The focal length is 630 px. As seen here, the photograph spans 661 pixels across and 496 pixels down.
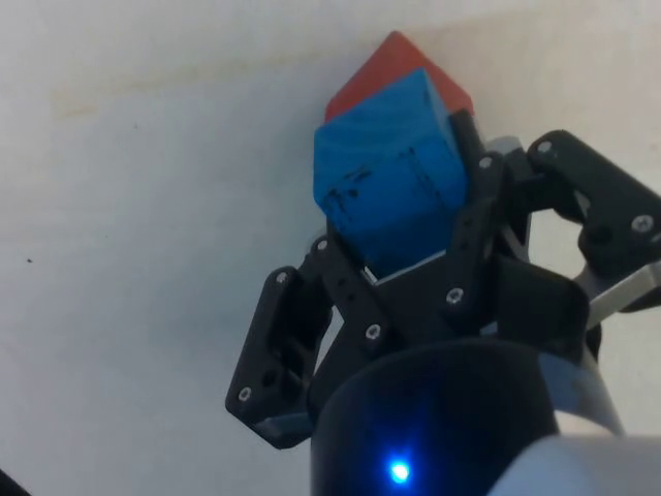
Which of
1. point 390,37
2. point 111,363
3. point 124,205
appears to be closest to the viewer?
point 390,37

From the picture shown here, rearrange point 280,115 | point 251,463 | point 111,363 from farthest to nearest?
point 251,463 > point 111,363 > point 280,115

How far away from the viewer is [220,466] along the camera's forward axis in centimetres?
52.3

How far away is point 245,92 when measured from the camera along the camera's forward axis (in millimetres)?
301

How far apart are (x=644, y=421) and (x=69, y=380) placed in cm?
41.5

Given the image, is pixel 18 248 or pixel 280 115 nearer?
pixel 280 115

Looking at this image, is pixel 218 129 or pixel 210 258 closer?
pixel 218 129

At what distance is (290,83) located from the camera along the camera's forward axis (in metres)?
0.297

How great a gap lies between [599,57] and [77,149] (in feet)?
0.841

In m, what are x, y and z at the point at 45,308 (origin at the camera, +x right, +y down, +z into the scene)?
(-0.184, 0.032, 0.406)

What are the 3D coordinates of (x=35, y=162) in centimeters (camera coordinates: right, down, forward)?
(-15.6, -5.1, 33.3)

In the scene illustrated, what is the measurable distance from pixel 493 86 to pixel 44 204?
24.6 centimetres

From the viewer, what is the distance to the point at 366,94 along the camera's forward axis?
0.875 feet

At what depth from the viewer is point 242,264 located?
1.226 feet

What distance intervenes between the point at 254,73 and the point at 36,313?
229 mm

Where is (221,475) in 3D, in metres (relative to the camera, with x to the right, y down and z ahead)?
(-0.094, 0.183, 0.533)

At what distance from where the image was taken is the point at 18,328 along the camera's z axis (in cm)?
42.0

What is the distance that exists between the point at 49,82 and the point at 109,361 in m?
0.208

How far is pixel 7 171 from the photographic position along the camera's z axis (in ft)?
1.107

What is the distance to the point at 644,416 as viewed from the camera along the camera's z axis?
45.5 cm

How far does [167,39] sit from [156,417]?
0.301m

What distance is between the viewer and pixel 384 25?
0.908ft

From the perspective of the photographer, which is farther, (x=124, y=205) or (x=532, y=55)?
(x=124, y=205)
